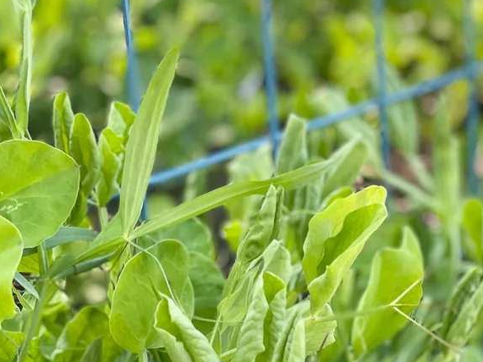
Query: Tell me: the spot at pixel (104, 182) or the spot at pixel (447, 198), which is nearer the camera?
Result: the spot at pixel (104, 182)
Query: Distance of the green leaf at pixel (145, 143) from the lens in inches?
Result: 21.7 in
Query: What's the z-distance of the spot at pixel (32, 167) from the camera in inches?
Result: 22.2 in
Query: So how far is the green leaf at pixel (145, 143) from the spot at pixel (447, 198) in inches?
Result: 10.1 in
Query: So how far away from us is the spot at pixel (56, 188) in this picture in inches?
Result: 22.2 in
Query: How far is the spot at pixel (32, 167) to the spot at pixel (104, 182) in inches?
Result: 1.7 in
